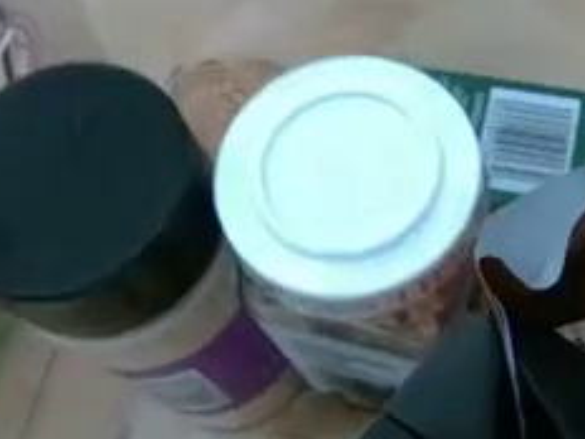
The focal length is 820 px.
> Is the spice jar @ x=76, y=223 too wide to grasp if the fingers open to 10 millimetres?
yes
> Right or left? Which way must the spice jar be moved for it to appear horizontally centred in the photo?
right
